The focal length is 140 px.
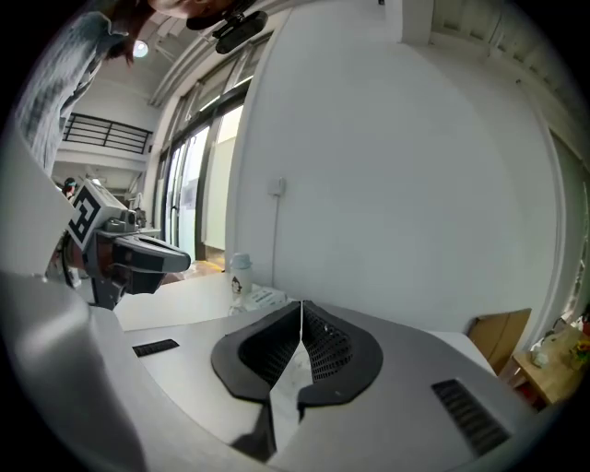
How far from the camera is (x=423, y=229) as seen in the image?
0.433 metres

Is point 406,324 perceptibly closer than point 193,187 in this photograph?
Yes

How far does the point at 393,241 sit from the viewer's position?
0.485 m

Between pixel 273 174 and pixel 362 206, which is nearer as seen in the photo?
pixel 362 206

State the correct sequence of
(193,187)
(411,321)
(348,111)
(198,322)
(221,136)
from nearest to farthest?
(198,322)
(411,321)
(348,111)
(221,136)
(193,187)

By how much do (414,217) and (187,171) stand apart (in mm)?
2612

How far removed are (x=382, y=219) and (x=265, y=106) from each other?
97.0cm

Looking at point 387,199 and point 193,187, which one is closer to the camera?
point 387,199

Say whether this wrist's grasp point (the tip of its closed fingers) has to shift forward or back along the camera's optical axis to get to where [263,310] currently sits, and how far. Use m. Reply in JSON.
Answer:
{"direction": "forward", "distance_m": 0.280}

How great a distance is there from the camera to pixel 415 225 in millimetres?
447

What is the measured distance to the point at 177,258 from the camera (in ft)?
0.466

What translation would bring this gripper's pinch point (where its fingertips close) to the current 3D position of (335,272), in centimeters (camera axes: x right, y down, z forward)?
(16.0, 11.4, 47.7)

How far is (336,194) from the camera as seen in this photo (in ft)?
1.873

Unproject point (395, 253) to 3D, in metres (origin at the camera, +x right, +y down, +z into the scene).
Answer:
(0.373, 0.078, 0.482)

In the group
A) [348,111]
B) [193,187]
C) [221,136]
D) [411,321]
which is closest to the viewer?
[411,321]

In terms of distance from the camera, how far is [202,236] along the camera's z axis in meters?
1.472

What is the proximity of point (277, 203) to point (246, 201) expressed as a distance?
0.213 meters

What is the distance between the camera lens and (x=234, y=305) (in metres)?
0.386

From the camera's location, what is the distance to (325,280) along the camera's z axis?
1.973ft

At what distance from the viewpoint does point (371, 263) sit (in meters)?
0.522

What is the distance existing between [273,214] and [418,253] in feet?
2.204

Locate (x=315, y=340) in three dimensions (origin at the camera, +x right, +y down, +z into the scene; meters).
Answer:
(0.011, 0.076, 0.084)

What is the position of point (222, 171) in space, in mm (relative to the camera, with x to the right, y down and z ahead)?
(-840, -677, 1334)

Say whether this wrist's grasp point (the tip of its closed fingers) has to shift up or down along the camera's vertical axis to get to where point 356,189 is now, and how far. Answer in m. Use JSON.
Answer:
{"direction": "up", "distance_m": 0.237}

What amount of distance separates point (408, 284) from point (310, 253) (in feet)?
1.445

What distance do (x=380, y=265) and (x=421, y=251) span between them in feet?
0.580

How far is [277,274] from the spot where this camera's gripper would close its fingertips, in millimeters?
628
